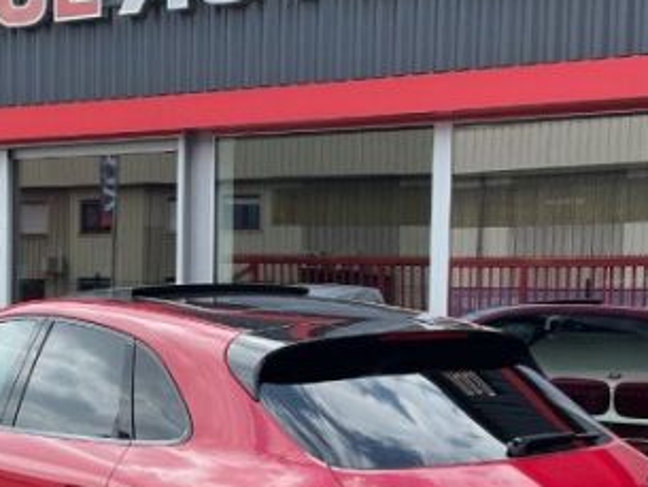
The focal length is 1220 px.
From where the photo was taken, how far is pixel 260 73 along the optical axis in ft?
26.3

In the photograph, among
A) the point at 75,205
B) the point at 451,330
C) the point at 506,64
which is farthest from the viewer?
the point at 75,205

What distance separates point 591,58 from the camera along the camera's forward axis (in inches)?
278

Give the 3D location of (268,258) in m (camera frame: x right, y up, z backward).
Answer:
(-0.37, -0.10, -8.22)

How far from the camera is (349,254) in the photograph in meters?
7.92

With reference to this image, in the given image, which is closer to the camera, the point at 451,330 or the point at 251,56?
the point at 451,330

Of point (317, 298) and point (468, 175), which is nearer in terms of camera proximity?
point (317, 298)

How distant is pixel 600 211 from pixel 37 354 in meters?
4.06

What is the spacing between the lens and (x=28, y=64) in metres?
8.88

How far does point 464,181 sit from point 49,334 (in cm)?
377

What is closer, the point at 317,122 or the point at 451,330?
the point at 451,330

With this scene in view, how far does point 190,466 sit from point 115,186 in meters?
5.60

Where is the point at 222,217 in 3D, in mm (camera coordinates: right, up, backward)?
(-702, 172, -8364)

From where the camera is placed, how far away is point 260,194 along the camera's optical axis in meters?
8.23

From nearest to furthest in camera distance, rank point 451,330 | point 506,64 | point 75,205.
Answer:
point 451,330, point 506,64, point 75,205

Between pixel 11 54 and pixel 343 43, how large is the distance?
8.80ft

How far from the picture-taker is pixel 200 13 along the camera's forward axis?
8.22m

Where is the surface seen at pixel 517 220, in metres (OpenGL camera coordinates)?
(1.16, 0.13, -7.50)

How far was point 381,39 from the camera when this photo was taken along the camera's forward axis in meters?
7.67

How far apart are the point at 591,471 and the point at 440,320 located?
740 millimetres

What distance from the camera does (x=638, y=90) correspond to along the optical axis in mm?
6892

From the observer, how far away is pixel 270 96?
312 inches

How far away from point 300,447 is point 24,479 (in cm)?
118
